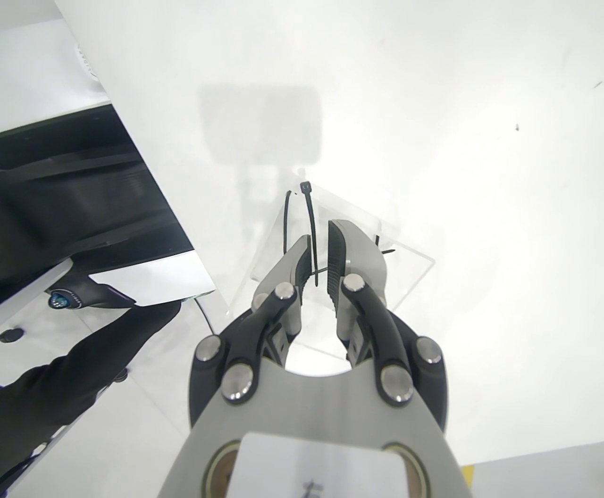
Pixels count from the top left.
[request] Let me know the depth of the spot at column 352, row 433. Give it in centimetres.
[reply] 5.0 cm
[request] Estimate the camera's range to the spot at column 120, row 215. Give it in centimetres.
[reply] 45.5 cm
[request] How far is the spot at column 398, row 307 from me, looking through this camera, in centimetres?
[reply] 18.5 cm
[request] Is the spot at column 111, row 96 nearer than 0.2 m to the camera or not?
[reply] yes
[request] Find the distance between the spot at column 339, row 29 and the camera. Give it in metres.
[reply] 0.111 m
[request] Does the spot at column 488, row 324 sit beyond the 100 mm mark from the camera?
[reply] yes
